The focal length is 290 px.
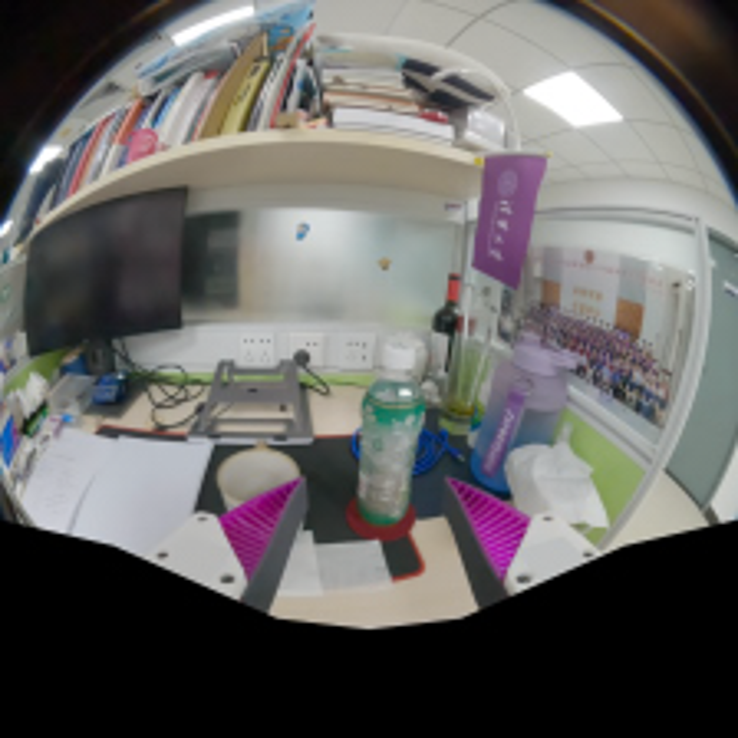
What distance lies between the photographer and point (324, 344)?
0.642 meters

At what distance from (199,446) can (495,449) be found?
445 millimetres

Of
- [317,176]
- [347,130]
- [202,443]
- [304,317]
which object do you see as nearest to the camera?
[347,130]

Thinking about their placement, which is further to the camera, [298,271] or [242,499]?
[298,271]

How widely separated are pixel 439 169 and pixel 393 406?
41.2 centimetres

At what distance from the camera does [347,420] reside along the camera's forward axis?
0.546m

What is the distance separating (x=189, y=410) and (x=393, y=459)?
0.467 metres

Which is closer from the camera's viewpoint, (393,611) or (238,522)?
(238,522)

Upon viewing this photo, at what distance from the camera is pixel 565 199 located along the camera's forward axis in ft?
0.988

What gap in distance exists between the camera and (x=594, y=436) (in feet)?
0.925

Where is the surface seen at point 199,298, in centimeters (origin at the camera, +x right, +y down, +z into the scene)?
(-40.1, -16.4, 57.9)

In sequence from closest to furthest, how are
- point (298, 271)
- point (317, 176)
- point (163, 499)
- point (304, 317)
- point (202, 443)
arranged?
point (163, 499), point (202, 443), point (317, 176), point (298, 271), point (304, 317)

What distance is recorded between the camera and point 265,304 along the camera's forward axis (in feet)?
2.037

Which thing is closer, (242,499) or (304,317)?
(242,499)

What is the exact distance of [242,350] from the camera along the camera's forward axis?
2.007 feet

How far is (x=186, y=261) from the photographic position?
1.764 feet

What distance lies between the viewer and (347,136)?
0.305 meters

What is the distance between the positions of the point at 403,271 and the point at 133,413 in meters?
0.703

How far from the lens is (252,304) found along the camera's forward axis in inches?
24.18

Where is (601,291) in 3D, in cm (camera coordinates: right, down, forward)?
(28.9, -9.5, 26.1)

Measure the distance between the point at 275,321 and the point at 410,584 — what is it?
58.6cm

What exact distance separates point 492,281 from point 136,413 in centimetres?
80.3

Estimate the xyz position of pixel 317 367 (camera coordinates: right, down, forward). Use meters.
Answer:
(-0.120, -0.002, 0.660)
